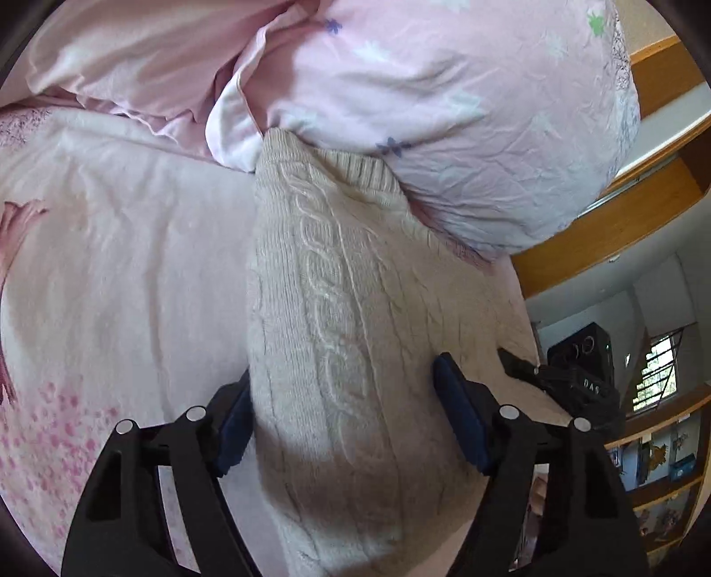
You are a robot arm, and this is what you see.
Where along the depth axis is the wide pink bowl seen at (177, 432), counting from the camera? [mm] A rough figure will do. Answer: This photo doesn't show any wide pink bowl.
